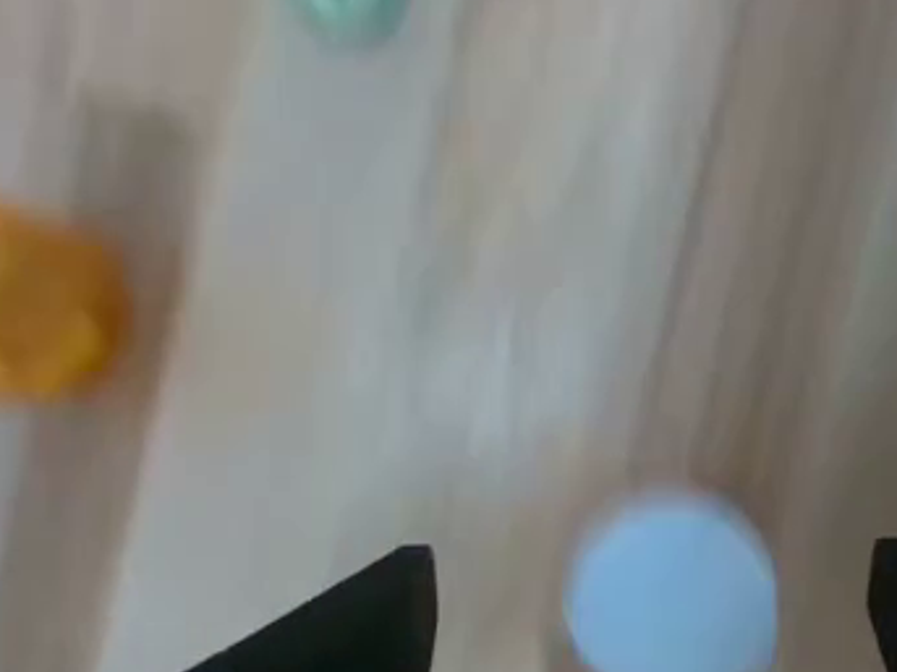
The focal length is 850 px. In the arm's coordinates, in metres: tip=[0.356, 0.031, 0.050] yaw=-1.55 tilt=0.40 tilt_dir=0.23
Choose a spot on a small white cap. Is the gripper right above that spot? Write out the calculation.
Small white cap: at (676, 576)
Where the gripper would land: (648, 579)
Gap right in the picture ≈ 0.003 m
Gap up in the picture ≈ 0.002 m
Picture right, in the arm's axes = (cos(yaw), sin(yaw)) = (cos(-1.55), sin(-1.55)) = (0.021, -1.000)
Picture up, in the arm's axes = (-sin(yaw), cos(yaw)) = (1.000, 0.021)
Move = gap right × picture right + gap up × picture up = 0.003 × (0.021, -1.000) + 0.002 × (1.000, 0.021) = (0.002, -0.003) m
Goal = tip + move = (0.356, 0.031) + (0.002, -0.003) = (0.358, 0.028) m
Length of the move = √(0.002² + (-0.003)²) = 0.004 m
Lined up (within 0.02 m)? 0.004 < 0.02, so yes
